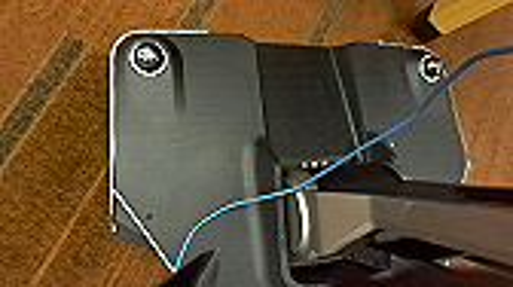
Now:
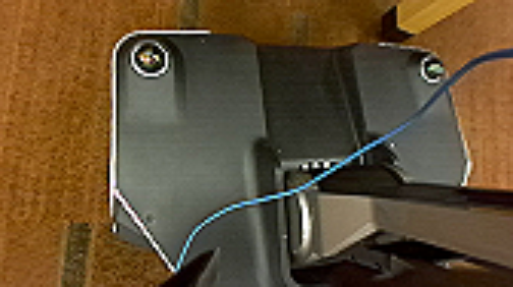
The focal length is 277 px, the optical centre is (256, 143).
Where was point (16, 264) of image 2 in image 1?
[28, 85]
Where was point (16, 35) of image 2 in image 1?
out of view
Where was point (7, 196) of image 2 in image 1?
[50, 28]
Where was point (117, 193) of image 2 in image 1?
moved
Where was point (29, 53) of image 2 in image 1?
out of view
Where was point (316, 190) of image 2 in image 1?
on the gripper
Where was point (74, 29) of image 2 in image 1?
out of view
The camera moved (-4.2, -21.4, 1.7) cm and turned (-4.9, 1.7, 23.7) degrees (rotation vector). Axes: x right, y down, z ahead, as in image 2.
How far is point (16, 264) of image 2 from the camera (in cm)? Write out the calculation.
Same point in image 1: (28, 85)
Lens distortion: small
Without the rotation = (28, 85) rotated by (4.9, -1.7, -23.7) degrees = (3, 161)
Parallax in y = 161 - 264 = -103 px
Pixels from centre = 161 - 143 = 18 px
Depth = (focal length × move down - pixels from centre × move ahead) / parallax = (277 × (-21.4) - 18 × 1.7) / (-103) = (-5927.8 - 30.6) / (-103) = -5958.4 / (-103) = 57.8 cm
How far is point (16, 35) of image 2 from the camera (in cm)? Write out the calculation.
Same point in image 1: out of view, so can't triangulate
Estimated depth ≈ 62.6 cm
